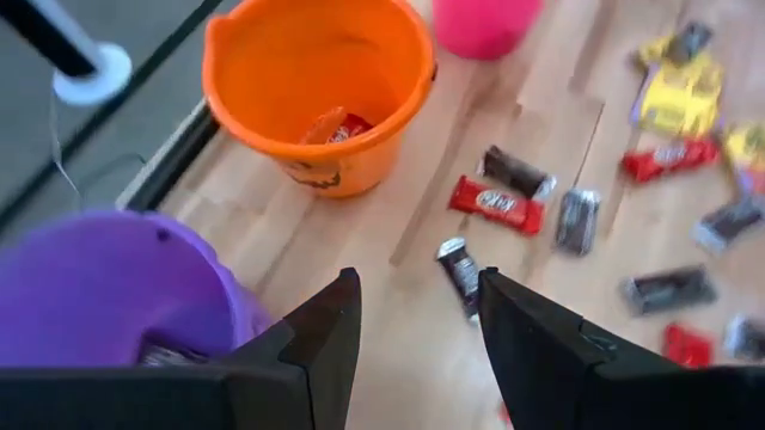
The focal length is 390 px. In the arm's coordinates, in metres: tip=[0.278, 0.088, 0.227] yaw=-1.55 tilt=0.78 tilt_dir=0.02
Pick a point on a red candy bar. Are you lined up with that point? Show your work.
Red candy bar: pixel (503, 208)
Spot straight below the gripper: (398, 360)
Error right in the picture ≈ 0.100 m
Error up in the picture ≈ 0.133 m
Picture right, in the arm's axes = (cos(yaw), sin(yaw)) = (cos(-1.55), sin(-1.55)) = (0.021, -1.000)
Picture up, in the arm's axes = (-sin(yaw), cos(yaw)) = (1.000, 0.021)
Move = error right × picture right + error up × picture up = 0.100 × (0.021, -1.000) + 0.133 × (1.000, 0.021) = (0.135, -0.097) m
New position = tip + move = (0.278, 0.088) + (0.135, -0.097) = (0.413, -0.009) m
Distance to move = √(0.135² + (-0.097)²) = 0.166 m
Lined up (within 0.02 m)? 0.166 ≥ 0.02, so no
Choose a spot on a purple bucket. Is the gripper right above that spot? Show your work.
Purple bucket: pixel (115, 278)
Spot straight below the gripper: (398, 360)
Error right in the picture ≈ -0.210 m
Error up in the picture ≈ 0.049 m
Picture right, in the arm's axes = (cos(yaw), sin(yaw)) = (cos(-1.55), sin(-1.55)) = (0.021, -1.000)
Picture up, in the arm's axes = (-sin(yaw), cos(yaw)) = (1.000, 0.021)
Move = error right × picture right + error up × picture up = -0.210 × (0.021, -1.000) + 0.049 × (1.000, 0.021) = (0.045, 0.211) m
New position = tip + move = (0.278, 0.088) + (0.045, 0.211) = (0.323, 0.299) m
Distance to move = √(0.045² + 0.211²) = 0.216 m
Lined up (within 0.02 m)? 0.216 ≥ 0.02, so no
